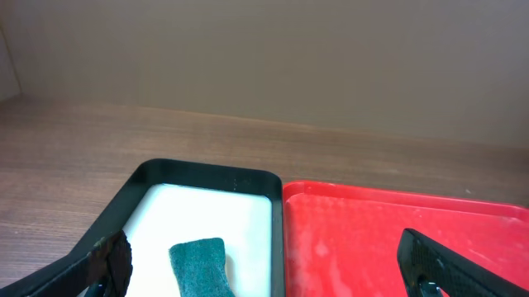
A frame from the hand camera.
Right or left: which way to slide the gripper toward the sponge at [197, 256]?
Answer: left
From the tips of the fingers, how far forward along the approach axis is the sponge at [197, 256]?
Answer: 0.107 m
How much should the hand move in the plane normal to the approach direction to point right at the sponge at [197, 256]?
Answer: left 0.062 m; down 0.125 m
